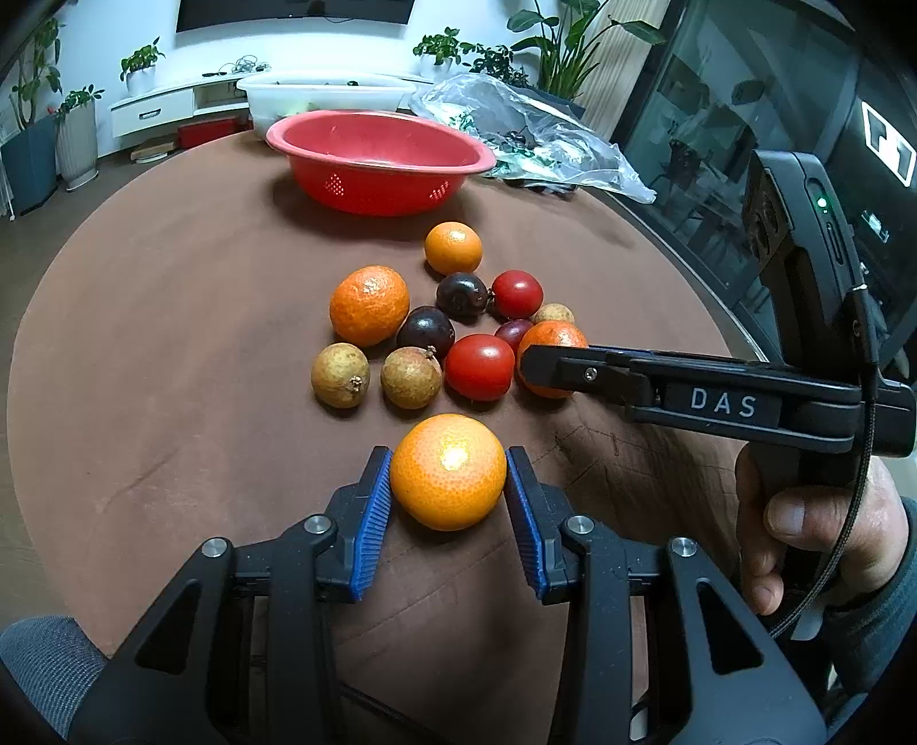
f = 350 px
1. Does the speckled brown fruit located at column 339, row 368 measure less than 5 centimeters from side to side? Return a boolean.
True
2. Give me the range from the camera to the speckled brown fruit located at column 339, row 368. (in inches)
5.3 inches.
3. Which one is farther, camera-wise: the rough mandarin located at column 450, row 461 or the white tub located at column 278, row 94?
The white tub.
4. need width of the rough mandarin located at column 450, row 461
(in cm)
3.6 centimeters.
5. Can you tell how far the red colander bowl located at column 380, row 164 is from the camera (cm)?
19.2 centimeters.
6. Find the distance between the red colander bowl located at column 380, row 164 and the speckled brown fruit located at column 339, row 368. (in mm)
140 millimeters.
